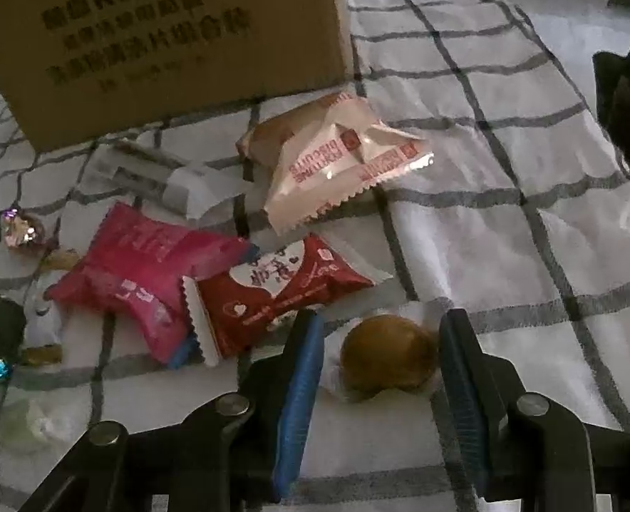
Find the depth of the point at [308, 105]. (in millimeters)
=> 164 millimeters.
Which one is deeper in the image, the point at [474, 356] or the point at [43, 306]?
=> The point at [43, 306].
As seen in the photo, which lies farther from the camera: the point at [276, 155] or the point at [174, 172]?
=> The point at [174, 172].
